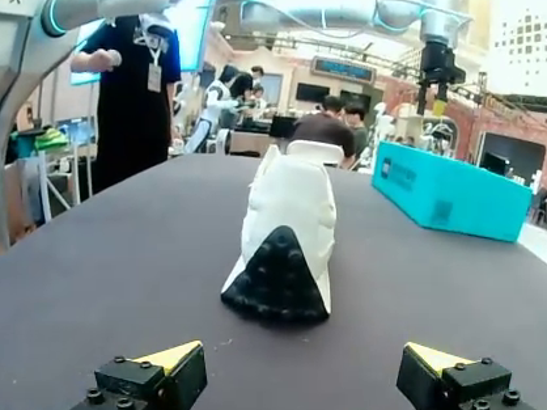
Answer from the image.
- The shoe near (278,282) less wide than 10 centimeters?
- Yes
